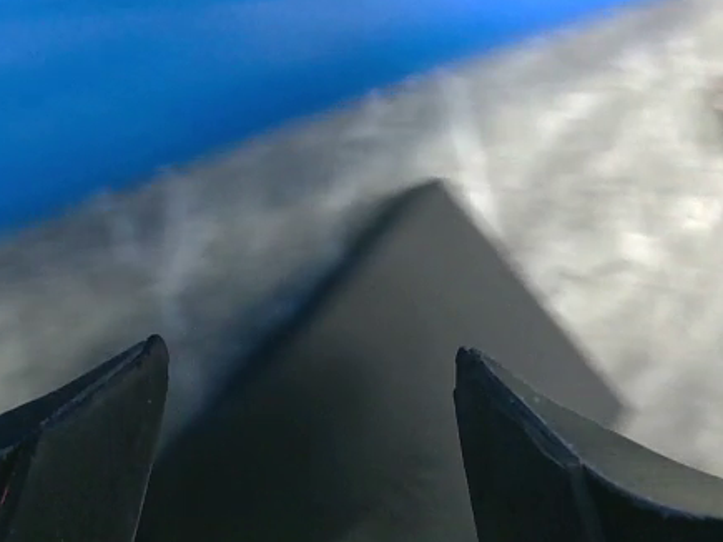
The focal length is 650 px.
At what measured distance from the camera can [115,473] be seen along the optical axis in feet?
0.38

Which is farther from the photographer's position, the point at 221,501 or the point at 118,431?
the point at 221,501

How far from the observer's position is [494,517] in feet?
0.37

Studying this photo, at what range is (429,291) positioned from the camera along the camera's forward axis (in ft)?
0.62

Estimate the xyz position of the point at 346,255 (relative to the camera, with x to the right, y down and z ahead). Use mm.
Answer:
(-5, -5, 194)

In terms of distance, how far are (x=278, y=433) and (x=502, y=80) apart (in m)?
0.14

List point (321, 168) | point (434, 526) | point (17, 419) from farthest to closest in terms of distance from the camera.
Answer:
1. point (321, 168)
2. point (434, 526)
3. point (17, 419)

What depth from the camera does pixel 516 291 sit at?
0.20 metres

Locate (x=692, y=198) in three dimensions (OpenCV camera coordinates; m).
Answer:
(0.136, -0.030, 0.272)

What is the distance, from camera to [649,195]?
260mm

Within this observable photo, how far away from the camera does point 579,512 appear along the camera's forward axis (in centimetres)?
7.4

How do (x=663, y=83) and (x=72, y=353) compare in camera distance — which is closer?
(x=72, y=353)

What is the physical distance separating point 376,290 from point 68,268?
0.264 feet

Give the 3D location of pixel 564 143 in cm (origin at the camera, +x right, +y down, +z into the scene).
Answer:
(7.4, -4.6, 24.1)

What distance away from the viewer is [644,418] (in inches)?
9.74

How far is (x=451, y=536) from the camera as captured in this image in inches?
6.87

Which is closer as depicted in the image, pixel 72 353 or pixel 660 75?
pixel 72 353

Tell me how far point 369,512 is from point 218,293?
0.07 meters

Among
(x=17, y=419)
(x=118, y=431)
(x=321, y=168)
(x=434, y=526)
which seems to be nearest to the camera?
(x=17, y=419)

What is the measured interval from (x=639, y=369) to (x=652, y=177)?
0.08m

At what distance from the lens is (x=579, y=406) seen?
191 mm

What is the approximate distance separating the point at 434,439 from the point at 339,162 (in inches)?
3.35
